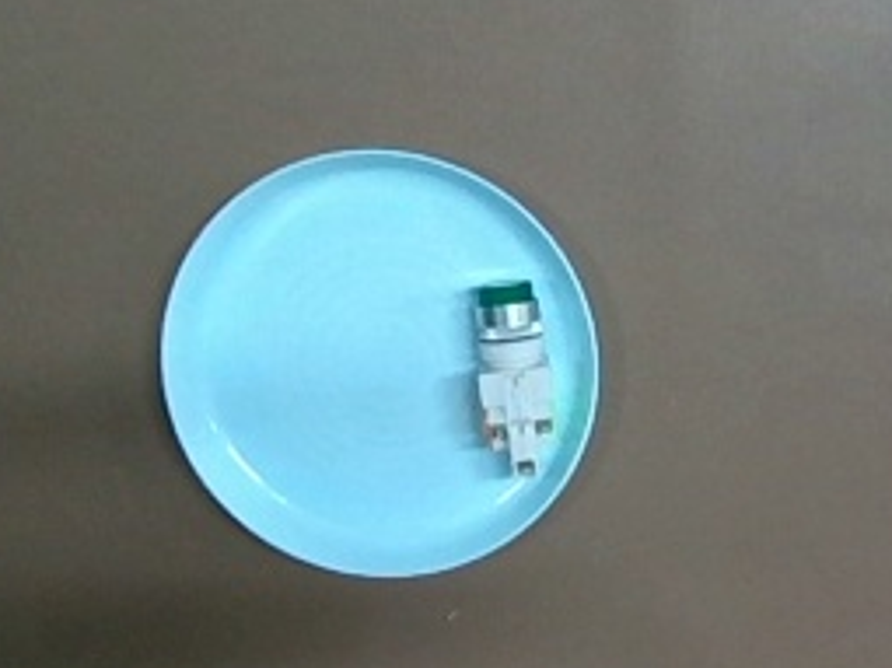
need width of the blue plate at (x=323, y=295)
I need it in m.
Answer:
roughly 0.185 m
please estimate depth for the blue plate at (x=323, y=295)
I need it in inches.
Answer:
It's roughly 22.8 in from the lens.
